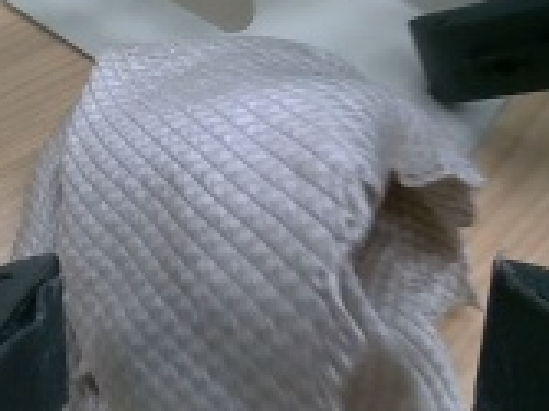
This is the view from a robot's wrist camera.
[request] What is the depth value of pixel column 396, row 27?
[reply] 22.9 centimeters
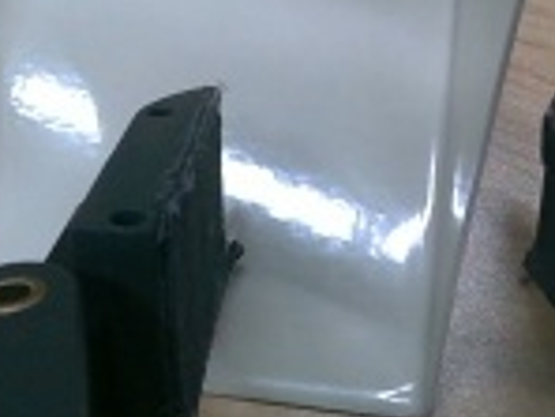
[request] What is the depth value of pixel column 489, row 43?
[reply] 12.4 centimeters
